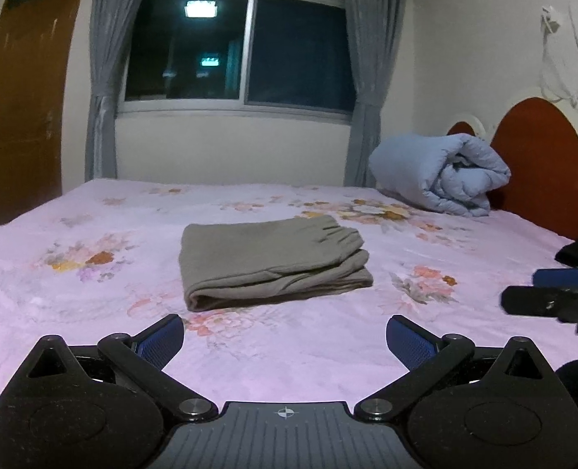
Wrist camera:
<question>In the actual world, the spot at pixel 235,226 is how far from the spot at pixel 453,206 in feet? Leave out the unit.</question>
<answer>3.4</answer>
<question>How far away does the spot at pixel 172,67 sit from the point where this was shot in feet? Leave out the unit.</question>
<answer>5.7</answer>
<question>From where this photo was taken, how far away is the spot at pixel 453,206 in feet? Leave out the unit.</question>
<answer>3.9</answer>
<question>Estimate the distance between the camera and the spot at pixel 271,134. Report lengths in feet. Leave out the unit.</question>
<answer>6.5</answer>
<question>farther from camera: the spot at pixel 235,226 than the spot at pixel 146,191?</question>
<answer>no</answer>
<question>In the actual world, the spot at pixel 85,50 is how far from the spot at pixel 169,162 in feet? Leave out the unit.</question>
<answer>3.4</answer>
